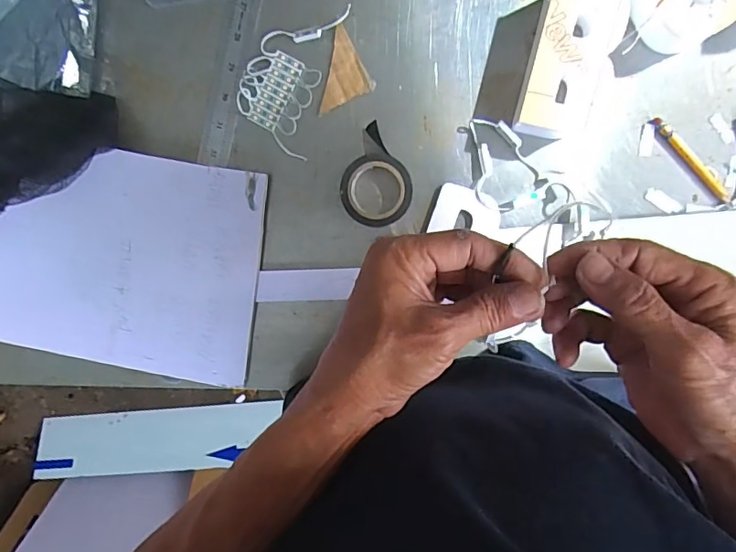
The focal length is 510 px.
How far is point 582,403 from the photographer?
313 mm

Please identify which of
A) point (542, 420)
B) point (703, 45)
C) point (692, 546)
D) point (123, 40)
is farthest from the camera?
point (123, 40)

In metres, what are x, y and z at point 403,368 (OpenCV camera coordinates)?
(0.018, 0.046, 0.254)

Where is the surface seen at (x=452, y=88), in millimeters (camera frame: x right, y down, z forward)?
(71, -158, 432)

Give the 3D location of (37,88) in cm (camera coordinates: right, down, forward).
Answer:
(-29.4, -16.7, 45.6)

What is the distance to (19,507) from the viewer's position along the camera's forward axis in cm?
130.6

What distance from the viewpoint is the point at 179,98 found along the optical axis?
1.498 feet

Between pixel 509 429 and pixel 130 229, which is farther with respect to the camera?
pixel 130 229

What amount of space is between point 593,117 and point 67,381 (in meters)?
0.55

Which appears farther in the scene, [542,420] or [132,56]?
[132,56]

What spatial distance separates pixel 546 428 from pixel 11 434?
5.211 feet

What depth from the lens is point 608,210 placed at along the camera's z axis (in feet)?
1.40

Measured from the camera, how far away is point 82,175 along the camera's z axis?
453 millimetres

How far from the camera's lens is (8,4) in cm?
42.7

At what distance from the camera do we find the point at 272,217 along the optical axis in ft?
1.52

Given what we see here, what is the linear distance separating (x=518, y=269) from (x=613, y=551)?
0.14 meters

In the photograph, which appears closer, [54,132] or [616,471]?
[616,471]

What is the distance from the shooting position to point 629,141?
1.379 feet

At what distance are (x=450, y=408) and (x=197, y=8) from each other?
1.285 ft

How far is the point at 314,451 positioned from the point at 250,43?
1.148 ft

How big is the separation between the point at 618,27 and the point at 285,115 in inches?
10.53

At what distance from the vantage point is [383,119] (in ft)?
1.45

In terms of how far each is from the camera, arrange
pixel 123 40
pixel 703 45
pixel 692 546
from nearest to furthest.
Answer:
pixel 692 546 < pixel 703 45 < pixel 123 40
